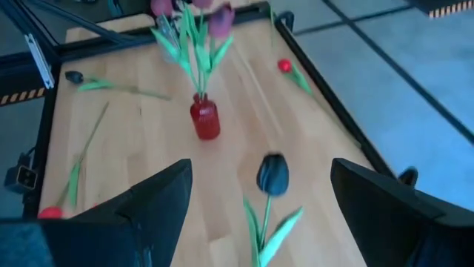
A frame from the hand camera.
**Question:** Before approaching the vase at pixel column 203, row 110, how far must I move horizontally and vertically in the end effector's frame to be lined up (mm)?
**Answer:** 80 mm to the left, 79 mm down

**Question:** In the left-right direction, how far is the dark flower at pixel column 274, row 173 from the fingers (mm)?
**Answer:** 28 mm to the right

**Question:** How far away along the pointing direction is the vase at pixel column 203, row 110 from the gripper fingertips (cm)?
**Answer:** about 38.6 cm

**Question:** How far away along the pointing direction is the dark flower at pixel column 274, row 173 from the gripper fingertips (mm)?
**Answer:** about 119 mm

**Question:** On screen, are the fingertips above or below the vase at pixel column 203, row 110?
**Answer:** below

